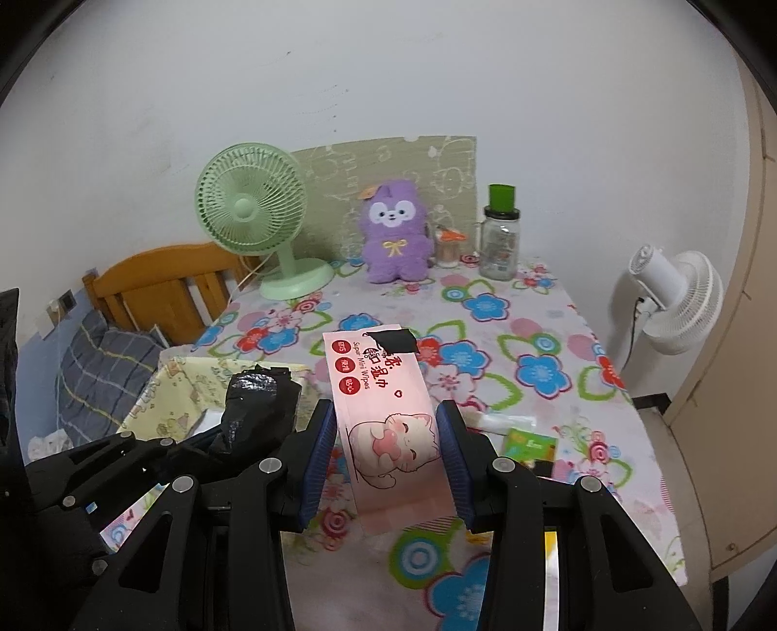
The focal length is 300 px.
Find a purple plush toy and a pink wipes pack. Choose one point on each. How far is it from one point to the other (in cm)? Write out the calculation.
Purple plush toy: pixel (397, 246), depth ≈ 56.2 cm
Pink wipes pack: pixel (387, 423), depth ≈ 11.2 cm
Difference across the image ≈ 20.3 cm
Depth difference = 56.2 − 11.2 = 45.0 cm
Total distance = √(difference across the image² + depth difference²) = √(20.3² + 45.0²) = 49.4 cm
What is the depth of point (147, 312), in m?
0.854
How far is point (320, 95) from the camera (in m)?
0.490
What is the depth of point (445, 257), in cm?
62.0
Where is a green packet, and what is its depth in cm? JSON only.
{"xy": [522, 445], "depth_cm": 25.3}
